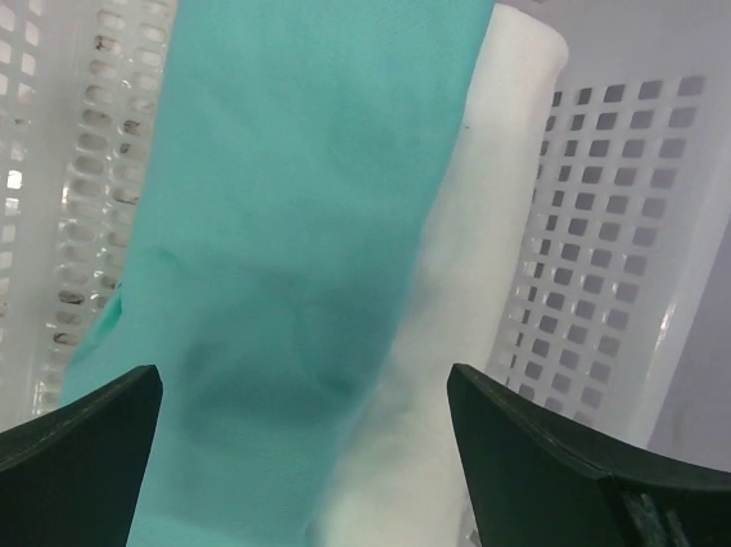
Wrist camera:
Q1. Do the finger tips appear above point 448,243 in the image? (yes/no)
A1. no

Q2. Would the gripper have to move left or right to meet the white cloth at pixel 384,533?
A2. right

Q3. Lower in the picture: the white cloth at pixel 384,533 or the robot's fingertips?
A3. the white cloth at pixel 384,533

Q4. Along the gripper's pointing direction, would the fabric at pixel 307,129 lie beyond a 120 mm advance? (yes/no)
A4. no

